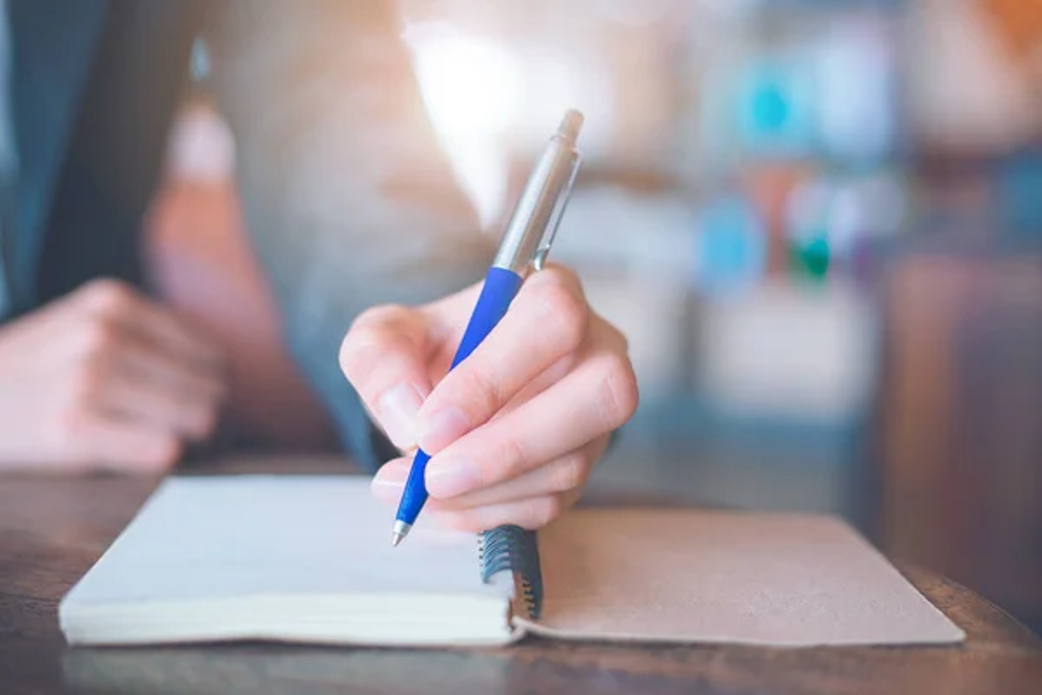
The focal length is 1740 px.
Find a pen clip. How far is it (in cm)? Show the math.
Position in the image: (556, 214)
Edge pixels: (537, 270), (579, 153)
Size in pixels = √((579 − 537)² + (270 − 153)²) = 124 px
Actual size ≈ 3.6 cm
Distance from the camera = focal length × actual size / size in pixels = 1740 × 3.6 / 124 = 50.5 cm
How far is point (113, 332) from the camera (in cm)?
66.0
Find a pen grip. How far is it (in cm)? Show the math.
Position in the image: (469, 343)
Edge pixels: (402, 518), (506, 270)
Size in pixels = √((506 − 402)² + (518 − 270)²) = 269 px
Actual size ≈ 7.7 cm
Distance from the camera = focal length × actual size / size in pixels = 1740 × 7.7 / 269 = 49.8 cm
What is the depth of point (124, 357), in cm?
65.5
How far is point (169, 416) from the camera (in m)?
0.651
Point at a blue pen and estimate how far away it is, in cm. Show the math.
Position in the image: (509, 275)
Edge pixels: (395, 542), (579, 115)
Size in pixels = √((579 − 395)² + (542 − 115)²) = 465 px
Actual size ≈ 13.5 cm
Distance from the camera = focal length × actual size / size in pixels = 1740 × 13.5 / 465 = 50.5 cm
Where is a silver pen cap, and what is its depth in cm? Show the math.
Position in the image: (542, 202)
Edge pixels: (513, 271), (579, 113)
Size in pixels = √((579 − 513)² + (271 − 113)²) = 171 px
Actual size ≈ 5.0 cm
Distance from the camera = focal length × actual size / size in pixels = 1740 × 5.0 / 171 = 50.9 cm
